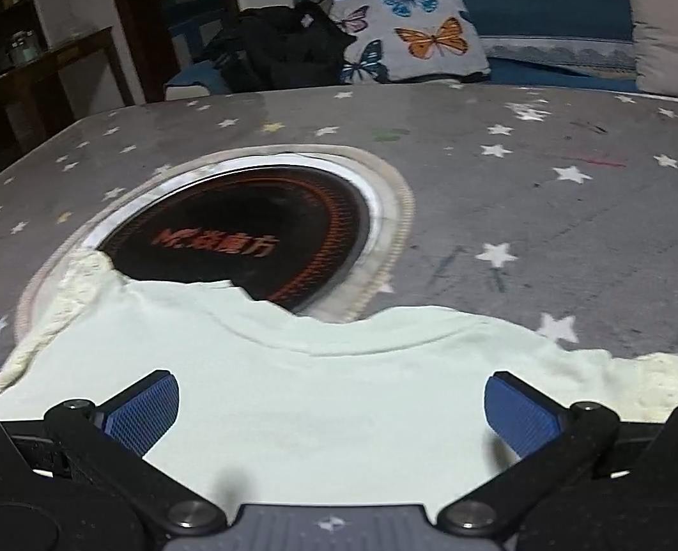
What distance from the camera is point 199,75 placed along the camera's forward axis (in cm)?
149.8

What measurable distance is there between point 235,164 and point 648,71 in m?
1.58

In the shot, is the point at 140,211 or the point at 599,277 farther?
the point at 140,211

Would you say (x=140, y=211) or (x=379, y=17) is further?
(x=379, y=17)

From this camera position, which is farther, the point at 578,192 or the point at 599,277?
the point at 578,192

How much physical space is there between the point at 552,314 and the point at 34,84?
2924 mm

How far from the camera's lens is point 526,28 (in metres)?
1.52

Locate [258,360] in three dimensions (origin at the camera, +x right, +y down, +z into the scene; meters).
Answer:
(-0.041, 0.043, 0.235)

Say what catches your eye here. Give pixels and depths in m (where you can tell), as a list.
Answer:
- shirt (331, 394): 0.204 m
- lace sleeve (664, 384)

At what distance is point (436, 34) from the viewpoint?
145.7cm

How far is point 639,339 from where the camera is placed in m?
0.20

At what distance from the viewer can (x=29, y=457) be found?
0.254ft

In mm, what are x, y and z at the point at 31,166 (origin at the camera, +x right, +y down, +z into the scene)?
(-500, -173, 637)

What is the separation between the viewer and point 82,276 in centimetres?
29.3

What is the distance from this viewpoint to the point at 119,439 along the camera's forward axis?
9.3cm

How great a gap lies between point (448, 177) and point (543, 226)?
94 millimetres

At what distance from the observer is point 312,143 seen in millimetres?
452

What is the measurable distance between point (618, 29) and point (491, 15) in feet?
1.66
